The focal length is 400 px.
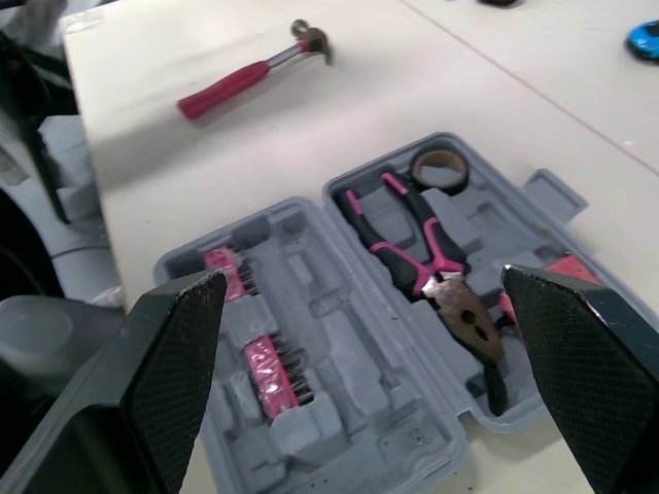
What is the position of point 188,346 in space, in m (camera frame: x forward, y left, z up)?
(0.076, 0.027, -0.019)

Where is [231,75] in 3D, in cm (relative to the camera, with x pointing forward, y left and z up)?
(41.4, 10.3, 17.9)

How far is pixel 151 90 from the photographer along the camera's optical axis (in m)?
0.444

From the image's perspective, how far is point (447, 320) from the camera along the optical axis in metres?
0.235

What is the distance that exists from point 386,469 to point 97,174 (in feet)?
1.169

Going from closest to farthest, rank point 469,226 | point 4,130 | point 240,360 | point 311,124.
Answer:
1. point 240,360
2. point 469,226
3. point 311,124
4. point 4,130

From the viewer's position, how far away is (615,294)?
0.070 meters

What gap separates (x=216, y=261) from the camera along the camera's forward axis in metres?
0.279

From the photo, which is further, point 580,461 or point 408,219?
point 408,219

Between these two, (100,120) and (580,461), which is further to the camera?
(100,120)

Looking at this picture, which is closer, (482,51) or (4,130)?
(482,51)

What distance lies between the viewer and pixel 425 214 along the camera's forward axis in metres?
0.278

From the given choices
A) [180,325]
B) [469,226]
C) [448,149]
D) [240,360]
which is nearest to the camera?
[180,325]

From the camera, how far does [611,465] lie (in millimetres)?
65

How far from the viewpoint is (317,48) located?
0.443 metres

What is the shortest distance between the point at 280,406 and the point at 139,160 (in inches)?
11.14

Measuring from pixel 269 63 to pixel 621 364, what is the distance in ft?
1.432

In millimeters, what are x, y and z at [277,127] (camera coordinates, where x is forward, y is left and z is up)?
(382, 51, 115)

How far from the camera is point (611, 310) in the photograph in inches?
2.65

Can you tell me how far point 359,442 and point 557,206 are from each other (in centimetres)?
19.6

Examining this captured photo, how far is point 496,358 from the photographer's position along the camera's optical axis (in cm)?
21.7

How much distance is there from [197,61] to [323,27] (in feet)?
0.510
